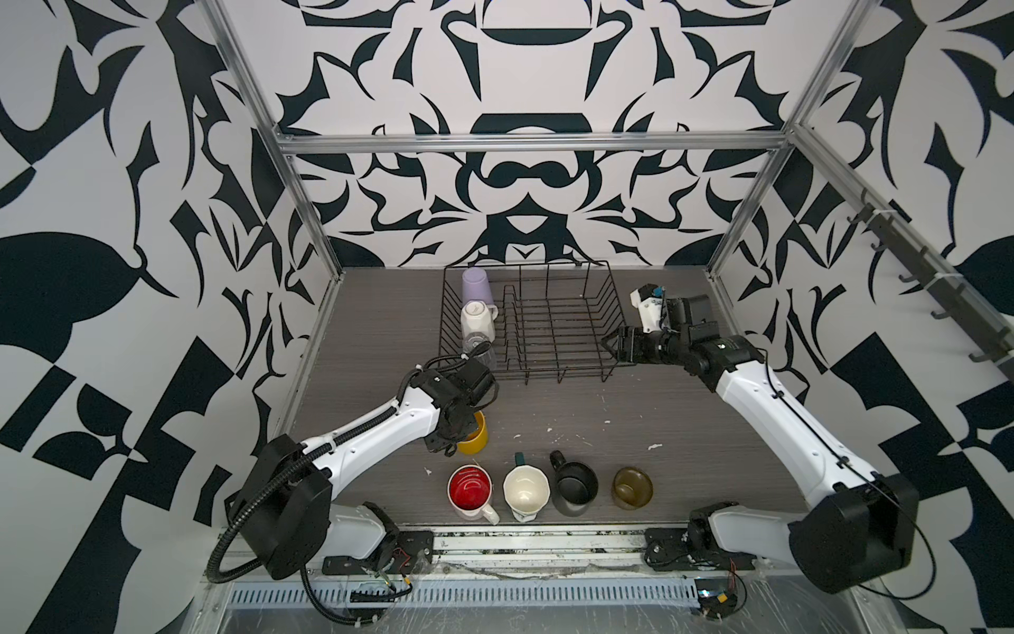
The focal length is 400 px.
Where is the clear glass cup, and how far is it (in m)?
(470, 340), 0.939 m
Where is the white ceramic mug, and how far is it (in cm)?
(475, 315), 95.1 cm
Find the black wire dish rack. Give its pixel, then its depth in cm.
(554, 320), 108.0 cm
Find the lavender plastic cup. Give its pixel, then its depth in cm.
(476, 281), 99.5 cm
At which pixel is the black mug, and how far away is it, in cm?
(576, 483), 83.0 cm
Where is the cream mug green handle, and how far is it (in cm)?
(527, 490), 81.0 cm
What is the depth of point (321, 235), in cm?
116.5
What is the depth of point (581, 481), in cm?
83.3
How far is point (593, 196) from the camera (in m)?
1.099
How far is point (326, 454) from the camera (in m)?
0.449
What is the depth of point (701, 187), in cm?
106.8
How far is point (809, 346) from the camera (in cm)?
89.2
